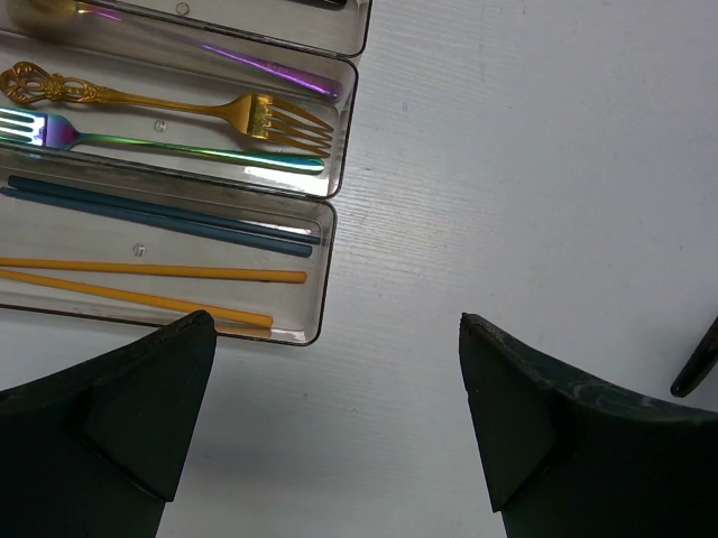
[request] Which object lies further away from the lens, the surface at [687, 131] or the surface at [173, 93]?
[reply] The surface at [687, 131]
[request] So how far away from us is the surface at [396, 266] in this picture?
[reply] 30.0 centimeters
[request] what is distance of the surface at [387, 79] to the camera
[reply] 30.3 centimeters
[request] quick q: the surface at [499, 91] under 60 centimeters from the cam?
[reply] Yes
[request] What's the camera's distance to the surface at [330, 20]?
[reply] 29.7 centimeters
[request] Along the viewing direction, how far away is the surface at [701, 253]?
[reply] 34.0 centimeters
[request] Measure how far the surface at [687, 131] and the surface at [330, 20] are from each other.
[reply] 28.7 centimeters
